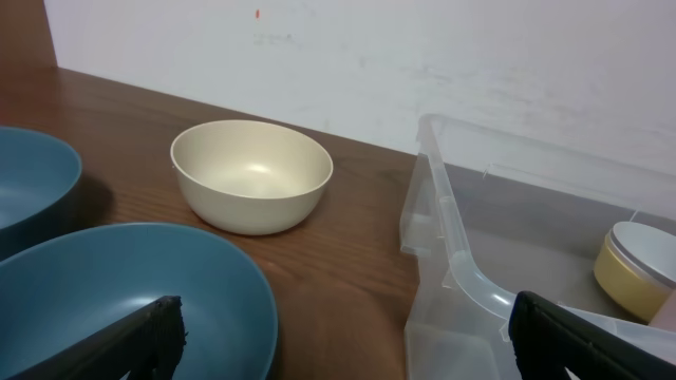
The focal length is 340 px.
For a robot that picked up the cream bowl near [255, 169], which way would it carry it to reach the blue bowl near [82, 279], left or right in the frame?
Left
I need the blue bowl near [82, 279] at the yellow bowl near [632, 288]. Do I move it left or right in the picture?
Right
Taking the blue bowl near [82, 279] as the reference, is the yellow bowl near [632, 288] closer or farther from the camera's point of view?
Farther
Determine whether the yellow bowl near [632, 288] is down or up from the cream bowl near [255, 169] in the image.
Down
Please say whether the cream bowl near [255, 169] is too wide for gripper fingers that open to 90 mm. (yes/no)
Yes
